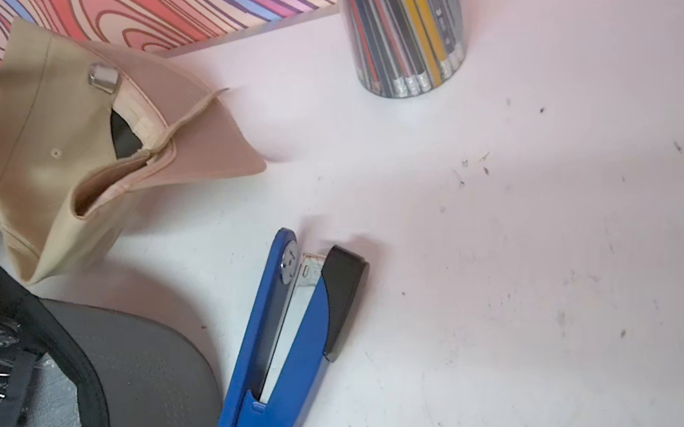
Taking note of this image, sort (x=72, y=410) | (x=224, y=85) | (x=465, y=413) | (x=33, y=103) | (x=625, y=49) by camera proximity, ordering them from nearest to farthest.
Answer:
(x=465, y=413) < (x=72, y=410) < (x=33, y=103) < (x=625, y=49) < (x=224, y=85)

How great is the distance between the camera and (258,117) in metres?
0.40

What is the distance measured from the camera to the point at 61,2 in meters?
0.47

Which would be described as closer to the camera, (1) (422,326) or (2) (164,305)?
(1) (422,326)

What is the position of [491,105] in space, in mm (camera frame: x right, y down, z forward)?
(104, -73, 347)

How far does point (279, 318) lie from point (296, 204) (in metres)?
0.10

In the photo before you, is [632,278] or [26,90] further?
[26,90]

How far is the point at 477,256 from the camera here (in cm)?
29.6

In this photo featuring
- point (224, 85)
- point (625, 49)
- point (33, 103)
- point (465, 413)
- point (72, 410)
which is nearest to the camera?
point (465, 413)

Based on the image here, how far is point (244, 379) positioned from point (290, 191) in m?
0.15

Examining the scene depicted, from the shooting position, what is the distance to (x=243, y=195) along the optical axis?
36.5 centimetres

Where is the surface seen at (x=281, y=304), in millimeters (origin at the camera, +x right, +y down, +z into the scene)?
(-42, 56, 282)

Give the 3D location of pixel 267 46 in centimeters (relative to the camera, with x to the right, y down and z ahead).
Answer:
(-8.1, -16.3, 44.8)

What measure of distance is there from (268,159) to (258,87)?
0.09 m

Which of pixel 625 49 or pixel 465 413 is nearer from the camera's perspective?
pixel 465 413

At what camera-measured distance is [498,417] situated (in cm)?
25.1

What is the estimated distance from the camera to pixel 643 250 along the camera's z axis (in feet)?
0.91

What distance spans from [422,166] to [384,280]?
87mm

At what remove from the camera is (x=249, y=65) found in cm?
44.2

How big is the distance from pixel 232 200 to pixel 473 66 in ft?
0.71

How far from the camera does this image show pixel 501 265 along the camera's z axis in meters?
0.29

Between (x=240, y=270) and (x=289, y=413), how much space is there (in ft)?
0.38

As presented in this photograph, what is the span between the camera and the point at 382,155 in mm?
350
